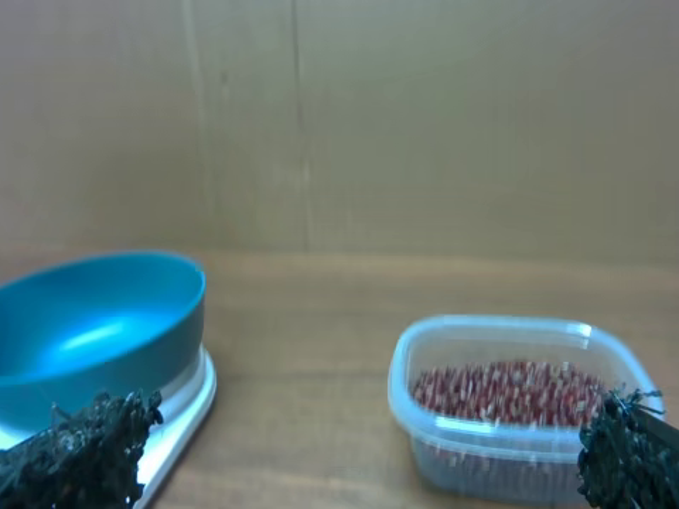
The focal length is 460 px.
Operator: how far away is the point at (437, 450) from the camera in this shot
Answer in cm.
Robot: 26.0
Operator: how far away is the point at (443, 47) from the camera in this shot
Answer in cm.
Robot: 52.4
Operator: how far away is the point at (112, 245) from the camera in this shot
Answer in cm.
Robot: 71.5
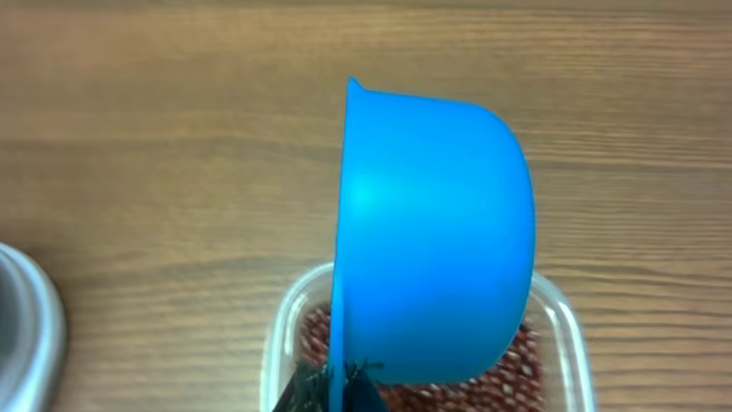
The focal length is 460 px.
Operator: how far away is the point at (169, 27) from the camera in this shot
Answer in cm.
Robot: 41.7
Operator: how far away is the point at (354, 268) from the camera in this shot
Answer in cm.
Robot: 9.1
Operator: how far away is the point at (373, 78) from the camera in this shot
Answer in cm.
Robot: 39.7
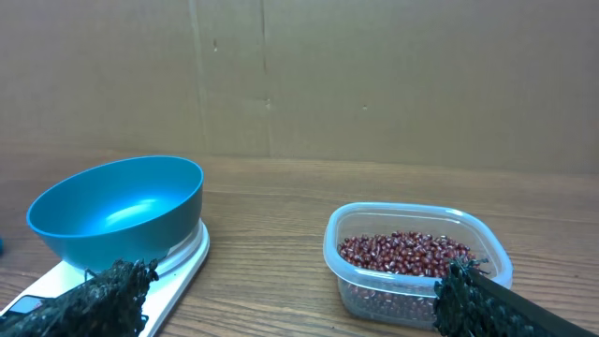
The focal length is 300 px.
Operator: how far away is the point at (213, 157) from the camera in this shot
Answer in cm.
Robot: 65.9
Operator: how far away is the point at (64, 22) from the camera in this shot
Answer in cm.
Robot: 61.7
Operator: how far away is the point at (555, 153) from the camera in this shot
Answer in cm.
Robot: 54.7
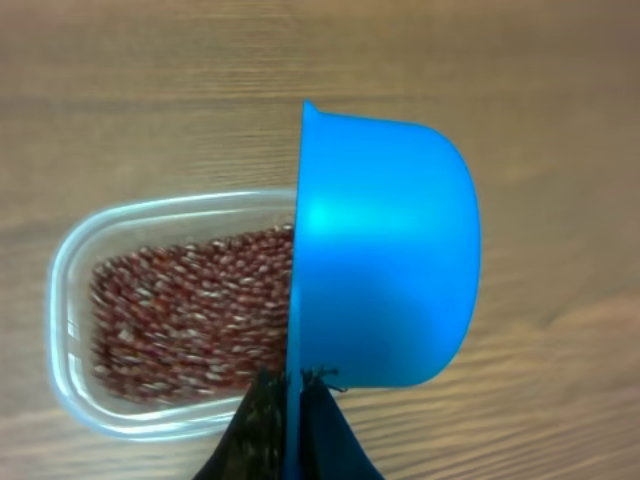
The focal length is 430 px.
Operator: how far away is the point at (42, 218) from the camera in this shot
Answer in cm.
Robot: 27.5
Operator: how far away is the point at (411, 204) from the camera in this shot
Answer in cm.
Robot: 9.7
Operator: how far away is the point at (630, 148) from the camera in this shot
Answer in cm.
Robot: 41.3
